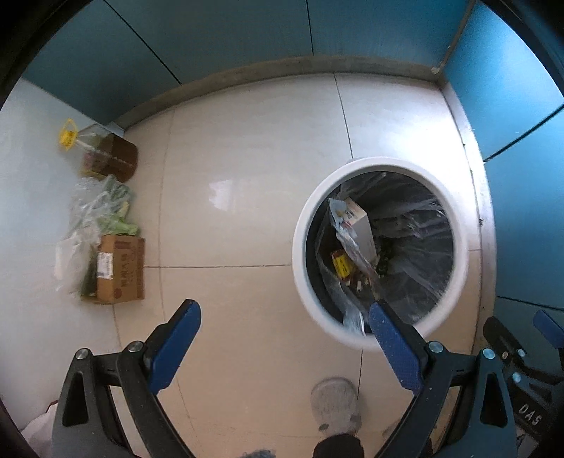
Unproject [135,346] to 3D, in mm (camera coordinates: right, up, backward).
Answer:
(-59, -45, -63)

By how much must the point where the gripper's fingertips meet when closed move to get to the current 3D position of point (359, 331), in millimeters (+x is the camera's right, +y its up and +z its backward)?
(98, -84, -104)

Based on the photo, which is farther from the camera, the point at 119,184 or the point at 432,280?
the point at 119,184

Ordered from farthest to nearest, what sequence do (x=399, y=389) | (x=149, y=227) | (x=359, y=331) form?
(x=149, y=227) → (x=399, y=389) → (x=359, y=331)

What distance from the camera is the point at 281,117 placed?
21.44 inches

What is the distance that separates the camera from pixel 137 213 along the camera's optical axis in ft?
1.99

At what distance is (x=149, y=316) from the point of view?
1.859 feet

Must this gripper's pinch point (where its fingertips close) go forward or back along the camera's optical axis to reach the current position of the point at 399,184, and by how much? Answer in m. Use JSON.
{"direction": "forward", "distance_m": 0.132}

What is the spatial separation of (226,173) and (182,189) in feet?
0.49

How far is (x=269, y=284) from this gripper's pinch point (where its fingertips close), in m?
0.39

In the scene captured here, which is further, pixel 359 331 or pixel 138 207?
pixel 138 207

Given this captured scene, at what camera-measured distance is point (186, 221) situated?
566mm

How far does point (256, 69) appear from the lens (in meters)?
0.50

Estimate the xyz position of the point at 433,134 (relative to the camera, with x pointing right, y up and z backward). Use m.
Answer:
(0.454, 0.306, -0.462)

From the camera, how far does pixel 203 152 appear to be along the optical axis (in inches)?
22.72

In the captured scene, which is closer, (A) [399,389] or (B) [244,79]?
(A) [399,389]

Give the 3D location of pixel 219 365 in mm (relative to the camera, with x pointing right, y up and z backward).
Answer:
(-178, -372, -514)

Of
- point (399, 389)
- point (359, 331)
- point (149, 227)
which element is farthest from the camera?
point (149, 227)

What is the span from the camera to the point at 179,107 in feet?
2.03

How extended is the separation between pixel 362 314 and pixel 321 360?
11.76 inches

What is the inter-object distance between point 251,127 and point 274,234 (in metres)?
0.32

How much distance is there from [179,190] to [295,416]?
30.30 inches

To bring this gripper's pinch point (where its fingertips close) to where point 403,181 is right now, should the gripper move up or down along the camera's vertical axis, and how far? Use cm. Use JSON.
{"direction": "up", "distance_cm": 11.1}

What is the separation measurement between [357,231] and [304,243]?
126 mm

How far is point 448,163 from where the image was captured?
0.45 metres

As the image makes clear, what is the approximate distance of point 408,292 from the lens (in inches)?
11.79

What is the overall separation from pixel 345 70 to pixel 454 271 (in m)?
0.66
